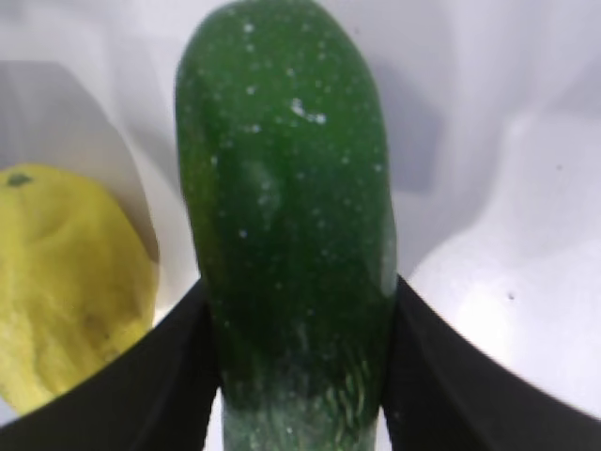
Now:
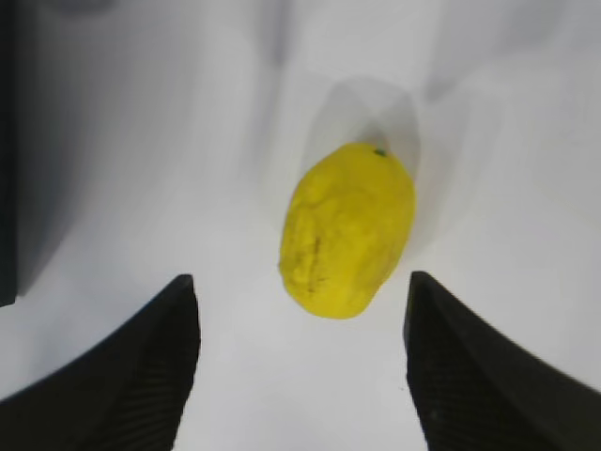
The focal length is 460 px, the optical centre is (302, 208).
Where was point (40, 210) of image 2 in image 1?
out of view
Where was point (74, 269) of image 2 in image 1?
out of view
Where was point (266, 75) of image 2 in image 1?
out of view
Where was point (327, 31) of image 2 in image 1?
out of view
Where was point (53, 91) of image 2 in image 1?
out of view
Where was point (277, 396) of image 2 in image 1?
out of view
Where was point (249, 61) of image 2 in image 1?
out of view
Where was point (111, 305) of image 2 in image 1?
out of view
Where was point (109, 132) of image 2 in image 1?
out of view
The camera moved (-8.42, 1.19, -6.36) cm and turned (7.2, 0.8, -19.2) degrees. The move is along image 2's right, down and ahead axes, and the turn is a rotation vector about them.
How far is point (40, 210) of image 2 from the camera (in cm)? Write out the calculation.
In image 1: out of view, so can't triangulate
Depth by eye: about 26.8 cm
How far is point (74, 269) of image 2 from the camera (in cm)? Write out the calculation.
In image 1: out of view, so can't triangulate
Depth by eye: about 27.1 cm
